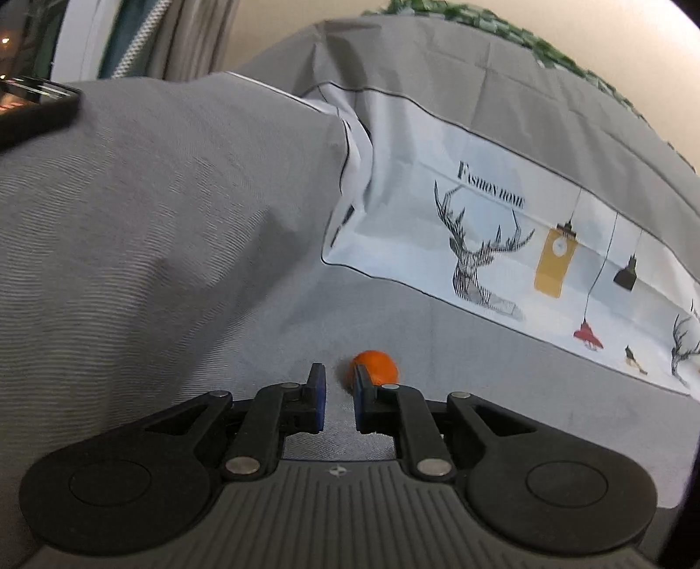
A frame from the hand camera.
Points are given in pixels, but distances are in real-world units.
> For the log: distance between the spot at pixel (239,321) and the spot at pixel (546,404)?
316 mm
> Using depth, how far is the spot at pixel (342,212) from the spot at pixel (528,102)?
382 mm
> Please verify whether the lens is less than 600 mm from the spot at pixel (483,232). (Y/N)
Y
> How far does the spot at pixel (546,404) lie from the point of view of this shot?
285 mm
